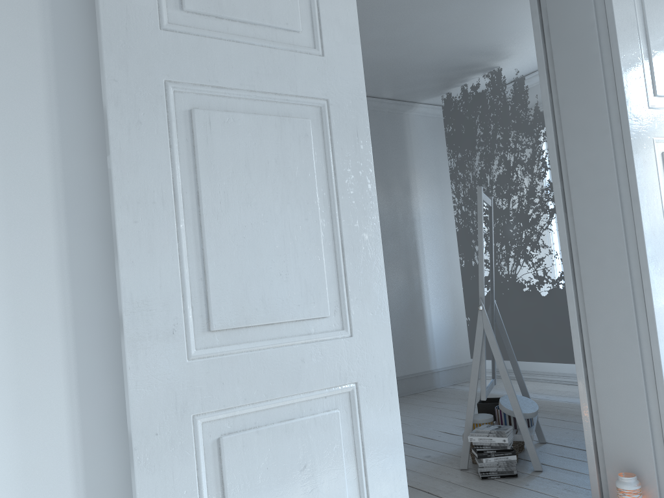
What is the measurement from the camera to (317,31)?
1475 mm

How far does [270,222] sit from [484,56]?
397 centimetres

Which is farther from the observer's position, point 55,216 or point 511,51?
point 511,51

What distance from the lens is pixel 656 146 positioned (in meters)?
2.29

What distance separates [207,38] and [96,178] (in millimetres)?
404

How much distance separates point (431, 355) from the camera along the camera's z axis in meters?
5.60

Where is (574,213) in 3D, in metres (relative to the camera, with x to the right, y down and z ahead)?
(1.03, -0.20, 2.45)

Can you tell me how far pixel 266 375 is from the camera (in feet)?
4.25

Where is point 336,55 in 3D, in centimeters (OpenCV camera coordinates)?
(1, -53, 150)

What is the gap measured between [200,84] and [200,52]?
7 centimetres

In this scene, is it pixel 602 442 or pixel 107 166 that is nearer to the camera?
pixel 107 166

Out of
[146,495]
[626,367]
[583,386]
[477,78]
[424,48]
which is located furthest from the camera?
[477,78]

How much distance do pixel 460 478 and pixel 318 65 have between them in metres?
2.27

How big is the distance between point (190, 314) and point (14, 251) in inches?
14.1

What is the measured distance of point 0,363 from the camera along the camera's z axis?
1.09m

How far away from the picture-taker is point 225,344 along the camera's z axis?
1.26m

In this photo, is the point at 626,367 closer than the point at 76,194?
No

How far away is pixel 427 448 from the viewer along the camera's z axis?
354cm

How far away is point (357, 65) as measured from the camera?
5.02 feet

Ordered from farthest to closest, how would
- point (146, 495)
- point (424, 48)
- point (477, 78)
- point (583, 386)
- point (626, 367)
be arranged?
point (477, 78) > point (424, 48) > point (583, 386) > point (626, 367) > point (146, 495)

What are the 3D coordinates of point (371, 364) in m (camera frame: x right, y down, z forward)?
(0.10, 0.26, 1.45)

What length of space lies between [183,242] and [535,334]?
4153 mm

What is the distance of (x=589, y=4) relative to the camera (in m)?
2.35
